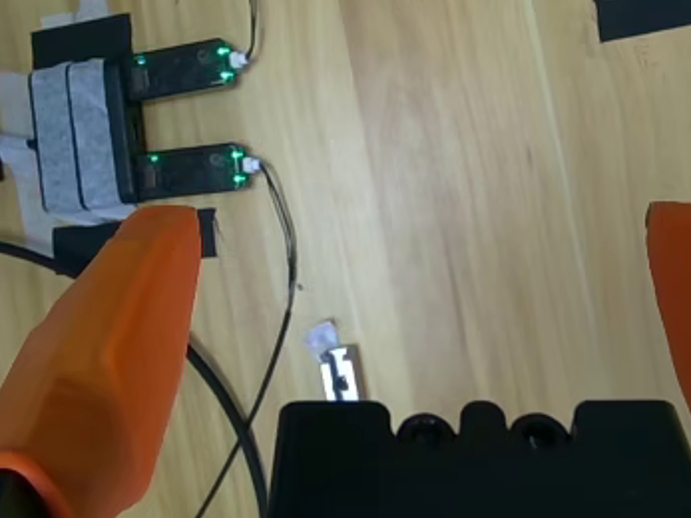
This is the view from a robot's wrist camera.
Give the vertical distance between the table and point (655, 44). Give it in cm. 0.0
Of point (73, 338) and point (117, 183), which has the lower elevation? point (117, 183)
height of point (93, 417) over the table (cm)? 28.6
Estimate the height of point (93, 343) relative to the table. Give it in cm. 28.2
